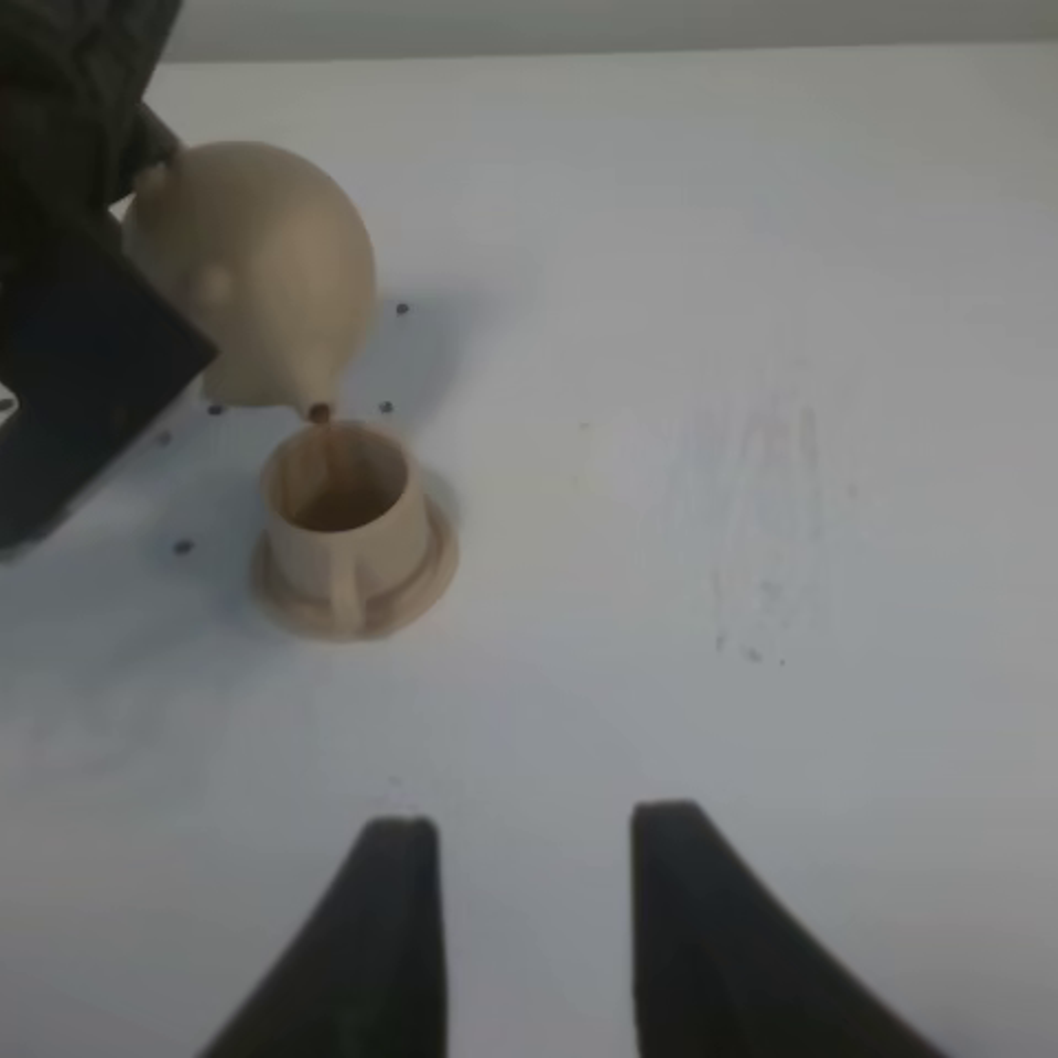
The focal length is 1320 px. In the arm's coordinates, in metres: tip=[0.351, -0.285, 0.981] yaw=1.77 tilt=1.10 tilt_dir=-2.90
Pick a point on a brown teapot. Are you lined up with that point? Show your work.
Brown teapot: at (285, 263)
Spot straight below the gripper: below the picture
Gap right in the picture ≈ -0.062 m
Gap up in the picture ≈ 0.230 m
Picture right, in the arm's axes = (cos(yaw), sin(yaw)) = (cos(1.77), sin(1.77)) = (-0.198, 0.980)
Picture up, in the arm's axes = (-sin(yaw), cos(yaw)) = (-0.980, -0.198)
Move = gap right × picture right + gap up × picture up = -0.062 × (-0.198, 0.980) + 0.230 × (-0.980, -0.198) = (-0.213, -0.106) m
New position = tip + move = (0.351, -0.285) + (-0.213, -0.106) = (0.138, -0.391) m
Length of the move = √((-0.213)² + (-0.106)²) = 0.238 m
Lined up (within 0.02 m)? 0.238 ≥ 0.02, so no
